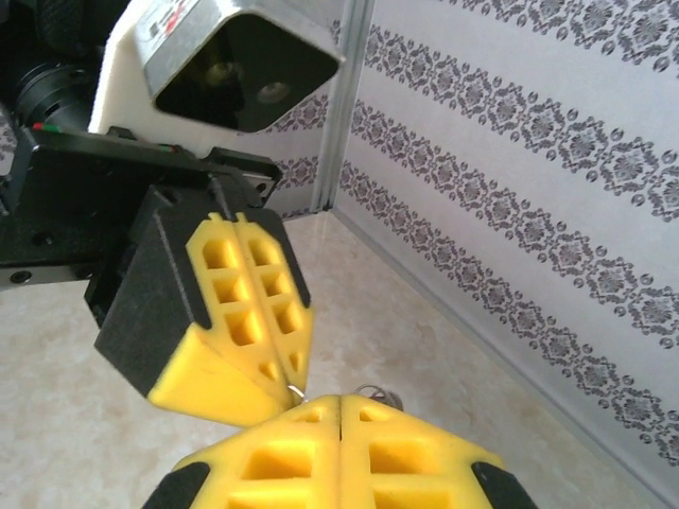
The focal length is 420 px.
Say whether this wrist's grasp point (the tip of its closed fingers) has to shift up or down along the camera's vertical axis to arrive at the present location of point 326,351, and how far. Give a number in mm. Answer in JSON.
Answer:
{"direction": "down", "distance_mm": 104}

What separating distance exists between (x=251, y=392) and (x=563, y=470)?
0.584 m

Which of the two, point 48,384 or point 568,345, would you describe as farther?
point 568,345

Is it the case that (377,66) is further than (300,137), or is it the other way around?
(300,137)

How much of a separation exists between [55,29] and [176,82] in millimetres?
85

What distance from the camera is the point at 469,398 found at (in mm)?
607

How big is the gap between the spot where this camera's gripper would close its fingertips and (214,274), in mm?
55

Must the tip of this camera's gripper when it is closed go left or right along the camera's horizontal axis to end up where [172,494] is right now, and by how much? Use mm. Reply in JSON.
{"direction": "left", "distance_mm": 24}

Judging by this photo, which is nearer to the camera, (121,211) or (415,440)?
(415,440)

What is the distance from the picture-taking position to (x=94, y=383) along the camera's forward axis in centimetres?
52.2

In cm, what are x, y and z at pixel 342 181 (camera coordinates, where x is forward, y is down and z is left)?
(94.6, -17.4, -0.5)

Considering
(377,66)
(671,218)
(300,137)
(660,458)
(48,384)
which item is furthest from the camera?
(300,137)

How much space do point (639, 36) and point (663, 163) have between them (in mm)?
145

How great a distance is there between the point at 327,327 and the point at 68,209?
1.849 feet

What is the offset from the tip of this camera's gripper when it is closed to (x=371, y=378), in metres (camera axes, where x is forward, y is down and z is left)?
(0.512, 0.137, -0.046)

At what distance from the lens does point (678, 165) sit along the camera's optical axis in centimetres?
46.2

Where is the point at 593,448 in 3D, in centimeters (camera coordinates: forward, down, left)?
(58.1, 26.6, -35.7)

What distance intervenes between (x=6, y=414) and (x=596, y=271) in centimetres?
75.0

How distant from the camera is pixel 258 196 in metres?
0.155

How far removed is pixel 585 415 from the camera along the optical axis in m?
0.611

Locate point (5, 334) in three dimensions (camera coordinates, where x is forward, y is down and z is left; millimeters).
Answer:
(553, 101, 448)

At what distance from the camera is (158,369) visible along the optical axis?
11.7cm

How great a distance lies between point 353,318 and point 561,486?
363 millimetres

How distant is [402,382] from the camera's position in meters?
0.610

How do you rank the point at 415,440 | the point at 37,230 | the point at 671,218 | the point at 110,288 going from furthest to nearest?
the point at 671,218, the point at 110,288, the point at 37,230, the point at 415,440

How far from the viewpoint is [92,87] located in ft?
0.552

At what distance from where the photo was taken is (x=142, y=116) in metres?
0.137
